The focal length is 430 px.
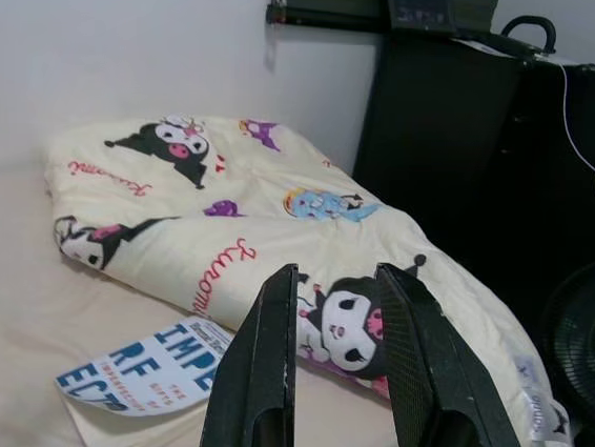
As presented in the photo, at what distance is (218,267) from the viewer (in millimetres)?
598

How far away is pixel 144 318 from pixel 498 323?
49.8cm

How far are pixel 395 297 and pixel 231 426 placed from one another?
0.046m

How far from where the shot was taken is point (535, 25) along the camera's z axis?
48.82 inches

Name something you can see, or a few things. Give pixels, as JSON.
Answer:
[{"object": "blanket", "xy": [232, 221]}]

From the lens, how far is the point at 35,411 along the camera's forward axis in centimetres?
47.5

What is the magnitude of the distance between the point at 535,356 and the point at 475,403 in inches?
25.01

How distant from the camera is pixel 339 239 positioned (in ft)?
2.292

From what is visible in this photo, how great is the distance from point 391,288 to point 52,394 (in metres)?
0.534

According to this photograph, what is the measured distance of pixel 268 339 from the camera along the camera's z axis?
0.263 ft

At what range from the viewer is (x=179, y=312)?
630mm

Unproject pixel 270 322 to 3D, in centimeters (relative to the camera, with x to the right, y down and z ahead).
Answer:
(-0.5, 1.9, 8.4)

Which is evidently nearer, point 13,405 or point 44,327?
point 13,405

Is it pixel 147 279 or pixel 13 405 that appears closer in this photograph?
pixel 13 405

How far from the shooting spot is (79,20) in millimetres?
855

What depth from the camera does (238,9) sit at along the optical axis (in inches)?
39.74

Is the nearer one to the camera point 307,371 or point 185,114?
point 307,371

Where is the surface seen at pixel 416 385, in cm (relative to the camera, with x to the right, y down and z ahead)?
(2.2, 2.9, 7.7)
